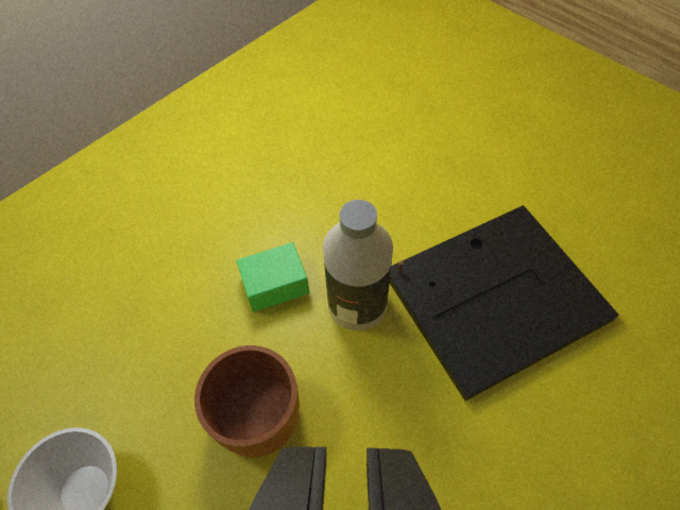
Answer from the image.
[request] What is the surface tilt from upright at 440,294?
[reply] 90°
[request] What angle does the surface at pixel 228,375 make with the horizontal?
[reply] 86°
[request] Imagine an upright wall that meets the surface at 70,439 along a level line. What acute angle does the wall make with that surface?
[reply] 22°
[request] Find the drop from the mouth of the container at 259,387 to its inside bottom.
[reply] 6 centimeters
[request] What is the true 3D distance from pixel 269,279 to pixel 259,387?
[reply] 10 centimeters
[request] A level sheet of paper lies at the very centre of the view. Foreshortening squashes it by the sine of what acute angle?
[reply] 58°
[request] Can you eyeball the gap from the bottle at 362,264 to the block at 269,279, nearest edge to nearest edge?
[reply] 2 centimeters
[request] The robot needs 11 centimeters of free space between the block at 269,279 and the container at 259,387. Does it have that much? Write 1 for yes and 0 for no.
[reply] 0
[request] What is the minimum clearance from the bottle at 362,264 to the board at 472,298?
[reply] 1 centimeter
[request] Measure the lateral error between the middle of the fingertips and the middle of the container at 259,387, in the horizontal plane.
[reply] 15 centimeters
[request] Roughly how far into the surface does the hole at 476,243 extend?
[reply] 1 centimeter
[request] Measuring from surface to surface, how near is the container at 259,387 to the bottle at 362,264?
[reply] 7 centimeters
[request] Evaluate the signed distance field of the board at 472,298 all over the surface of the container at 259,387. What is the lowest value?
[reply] 14 centimeters
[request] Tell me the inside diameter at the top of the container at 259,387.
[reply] 8 centimeters
